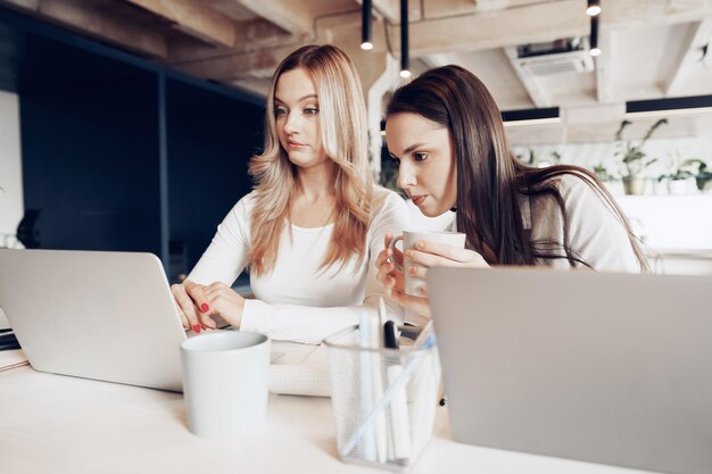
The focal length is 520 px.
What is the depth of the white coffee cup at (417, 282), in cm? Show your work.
Opposite edges: (390, 245), (465, 245)
Real size across the view ≈ 12.1 cm
Size in the image = 465 - 390 = 75 px
Depth = focal length * real size / size in the image = 520 * 12.1 / 75 = 83.9 cm
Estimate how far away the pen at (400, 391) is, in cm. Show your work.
Opposite edges: (392, 321), (401, 461)
Real size across the view ≈ 15.0 cm
Size in the image = sqrt((401 - 392)^2 + (461 - 321)^2) = 140 px
Depth = focal length * real size / size in the image = 520 * 15.0 / 140 = 55.7 cm
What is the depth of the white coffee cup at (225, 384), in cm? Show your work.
Opposite edges: (225, 330), (225, 438)
Real size across the view ≈ 12.9 cm
Size in the image = 438 - 330 = 108 px
Depth = focal length * real size / size in the image = 520 * 12.9 / 108 = 62.1 cm
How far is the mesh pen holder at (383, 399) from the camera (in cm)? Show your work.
Opposite edges: (357, 327), (357, 462)
Real size across the view ≈ 14.5 cm
Size in the image = 462 - 327 = 135 px
Depth = focal length * real size / size in the image = 520 * 14.5 / 135 = 55.9 cm
